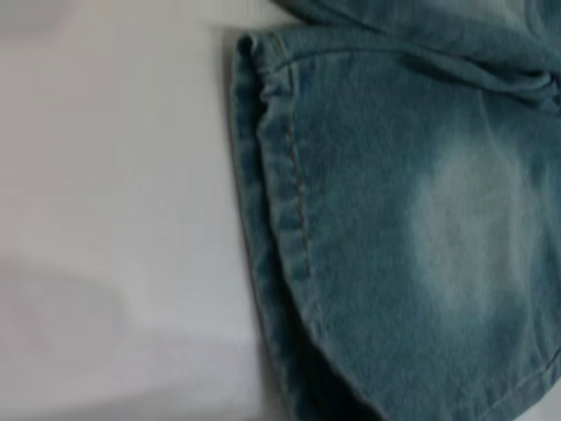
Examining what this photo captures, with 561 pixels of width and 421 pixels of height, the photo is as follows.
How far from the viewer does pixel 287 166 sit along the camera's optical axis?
19.5 cm

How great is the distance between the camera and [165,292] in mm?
161

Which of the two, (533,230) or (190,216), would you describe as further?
(533,230)

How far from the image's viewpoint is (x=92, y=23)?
0.150 m

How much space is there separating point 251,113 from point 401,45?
0.086 metres

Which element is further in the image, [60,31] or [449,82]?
[449,82]

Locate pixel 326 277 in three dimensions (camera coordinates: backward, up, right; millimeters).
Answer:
(-207, -25, 20)

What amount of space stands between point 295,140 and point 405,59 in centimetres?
7.8

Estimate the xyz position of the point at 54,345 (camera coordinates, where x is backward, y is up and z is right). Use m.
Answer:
(-0.138, -0.034, -0.056)

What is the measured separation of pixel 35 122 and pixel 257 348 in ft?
0.332

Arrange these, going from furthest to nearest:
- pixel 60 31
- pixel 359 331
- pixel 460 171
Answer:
pixel 460 171 > pixel 359 331 > pixel 60 31

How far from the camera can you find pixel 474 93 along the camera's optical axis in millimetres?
295

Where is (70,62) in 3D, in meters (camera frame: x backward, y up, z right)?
(-0.145, 0.040, -0.055)

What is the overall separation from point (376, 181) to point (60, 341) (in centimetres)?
14.5

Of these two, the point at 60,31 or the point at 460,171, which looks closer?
the point at 60,31

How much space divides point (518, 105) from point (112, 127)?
10.39 inches

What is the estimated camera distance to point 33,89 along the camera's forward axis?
138 millimetres

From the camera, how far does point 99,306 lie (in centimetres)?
14.7

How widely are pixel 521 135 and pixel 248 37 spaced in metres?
0.225

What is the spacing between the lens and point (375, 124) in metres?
0.234

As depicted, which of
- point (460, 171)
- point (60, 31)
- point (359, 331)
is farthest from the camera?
point (460, 171)

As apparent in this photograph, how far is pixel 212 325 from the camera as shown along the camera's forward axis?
6.80 inches

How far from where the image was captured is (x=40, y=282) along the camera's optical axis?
137 mm
